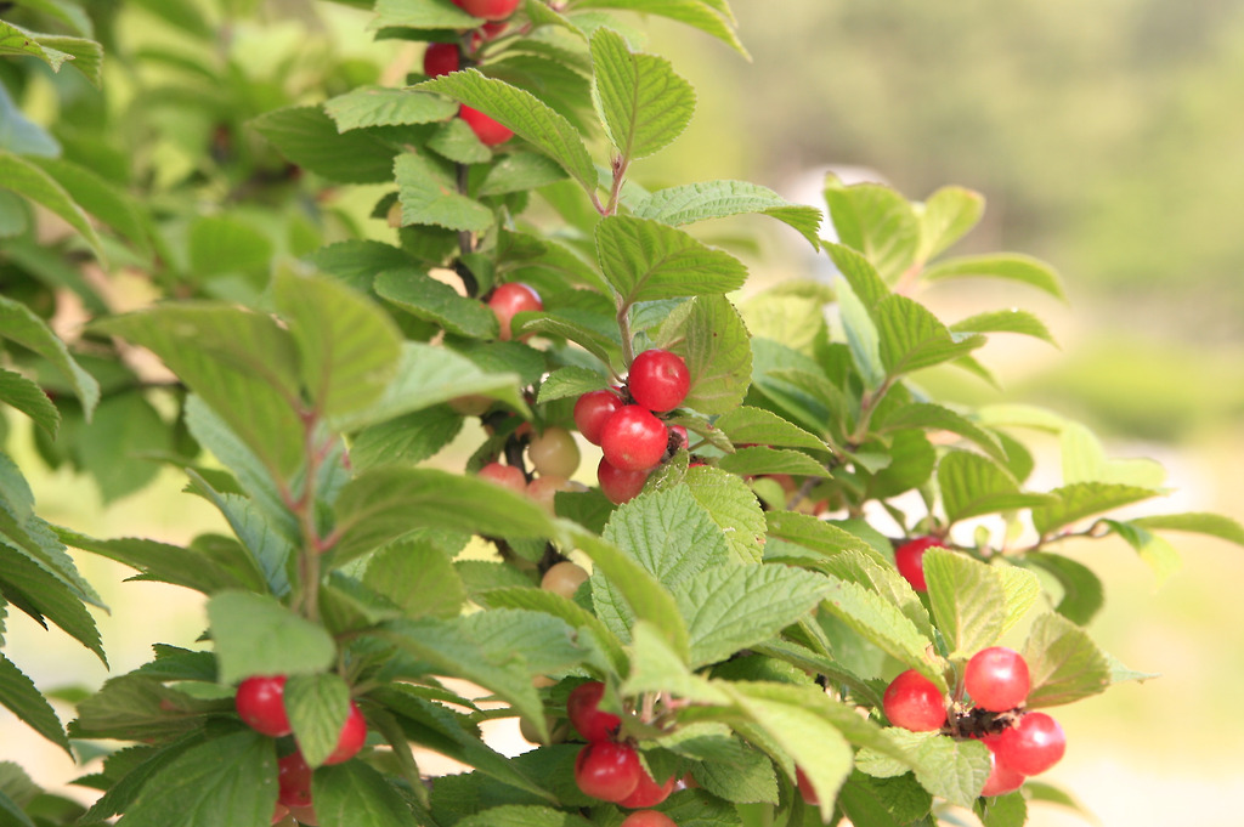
> gripper aperture needed for the young leaf at 637,97?
0.6 inches
> What's the minimum gripper opening that fits around the ripe red cherry at 1029,743?
0.4 inches
> Please work out how wide the cluster of red berry at 633,422 is.
0.8 inches
> Find the depth of the young leaf at 637,97.
10.7 inches
